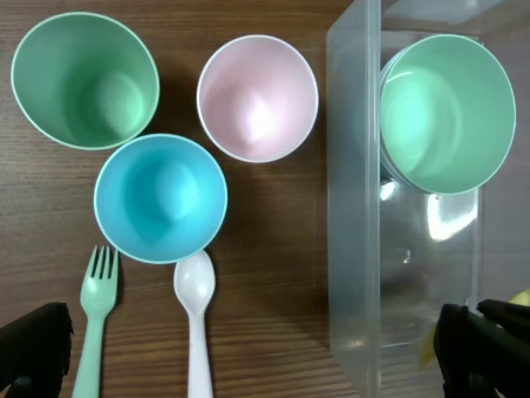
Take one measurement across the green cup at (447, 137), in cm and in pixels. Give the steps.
True size: about 11.8 cm
Edge pixels: (447, 34), (447, 193)
Apparent size = 193 - 34 = 159 px
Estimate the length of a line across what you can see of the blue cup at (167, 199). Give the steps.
True size: about 7.6 cm
Edge pixels: (94, 199), (226, 199)
Apparent size = 226 - 94 = 132 px
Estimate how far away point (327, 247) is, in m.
0.337
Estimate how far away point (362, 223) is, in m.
0.248
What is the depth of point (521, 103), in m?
0.333
